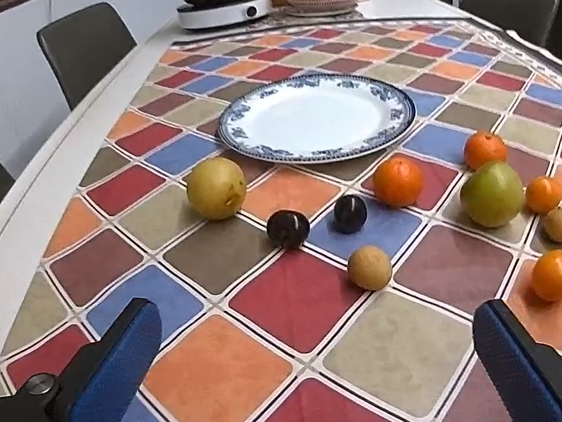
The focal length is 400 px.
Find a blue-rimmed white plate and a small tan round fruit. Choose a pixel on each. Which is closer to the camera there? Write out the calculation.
Blue-rimmed white plate: pixel (305, 119), depth ≈ 43.7 cm
Small tan round fruit: pixel (369, 267), depth ≈ 23.6 cm
Compare the depths: 23.6 < 43.7
Closer to the camera: small tan round fruit
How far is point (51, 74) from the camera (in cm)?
114.3
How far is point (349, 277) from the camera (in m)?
0.26
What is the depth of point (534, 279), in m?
0.22
